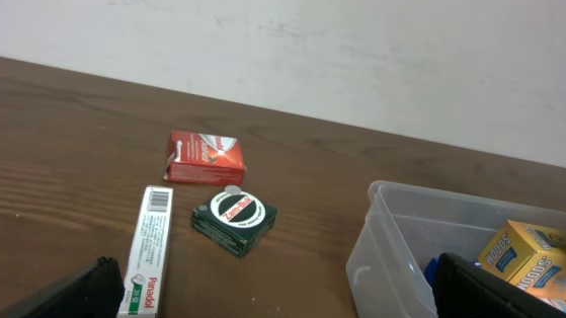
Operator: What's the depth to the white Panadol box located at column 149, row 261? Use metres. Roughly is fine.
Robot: Somewhere near 0.22 metres.
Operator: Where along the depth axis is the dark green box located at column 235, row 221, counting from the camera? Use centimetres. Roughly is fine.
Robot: It's about 32 centimetres away.
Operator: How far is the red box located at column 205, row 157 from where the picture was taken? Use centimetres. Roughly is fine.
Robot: The depth is 38 centimetres.
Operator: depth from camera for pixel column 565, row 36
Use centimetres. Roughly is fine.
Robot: Somewhere near 60 centimetres.
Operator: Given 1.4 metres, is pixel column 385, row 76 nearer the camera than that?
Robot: Yes
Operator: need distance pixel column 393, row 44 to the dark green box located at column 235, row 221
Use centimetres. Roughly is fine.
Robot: Estimated: 44 centimetres.
